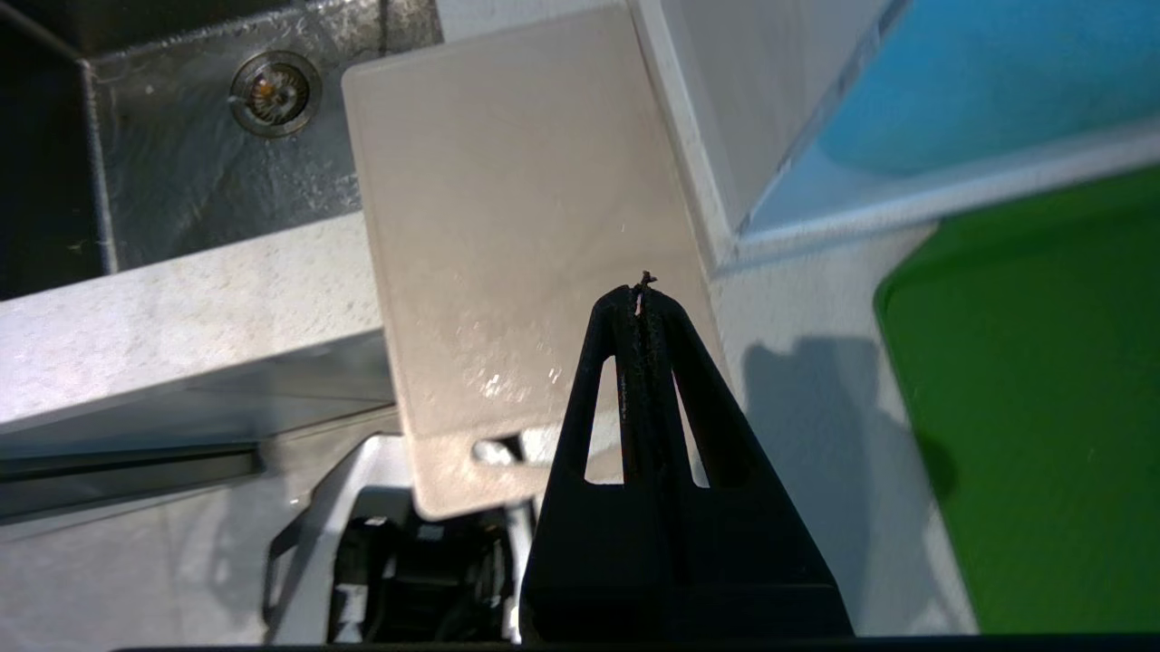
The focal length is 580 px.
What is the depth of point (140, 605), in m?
1.196
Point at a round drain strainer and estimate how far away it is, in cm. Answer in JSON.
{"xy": [275, 91], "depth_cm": 70.0}
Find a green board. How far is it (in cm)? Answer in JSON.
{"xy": [1017, 306], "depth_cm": 43.3}
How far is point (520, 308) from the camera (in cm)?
44.2
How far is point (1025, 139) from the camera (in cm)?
34.8
